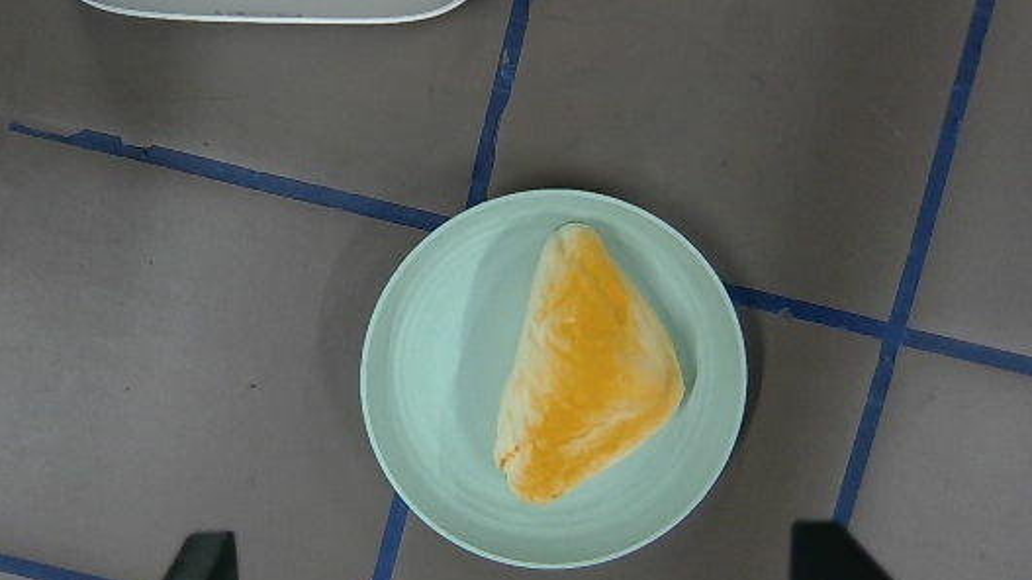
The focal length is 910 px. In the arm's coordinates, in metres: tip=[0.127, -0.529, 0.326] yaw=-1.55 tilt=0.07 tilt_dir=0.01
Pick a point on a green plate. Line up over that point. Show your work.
Green plate: pixel (437, 416)
Spot straight below the gripper: (466, 315)
Gap right in the image ≈ -0.016 m
Gap up in the image ≈ -0.055 m
Image right, in the arm's axes = (cos(yaw), sin(yaw)) = (cos(-1.55), sin(-1.55)) = (0.021, -1.000)
Image up, in the arm's axes = (-sin(yaw), cos(yaw)) = (1.000, 0.021)
Move = gap right × image right + gap up × image up = -0.016 × (0.021, -1.000) + (-0.055) × (1.000, 0.021) = (-0.055, 0.015) m
New position = tip + move = (0.127, -0.529) + (-0.055, 0.015) = (0.072, -0.514) m
Length of the move = √((-0.055)² + 0.015²) = 0.057 m
Lined up already (within 0.02 m)? 0.057 ≥ 0.02, so no
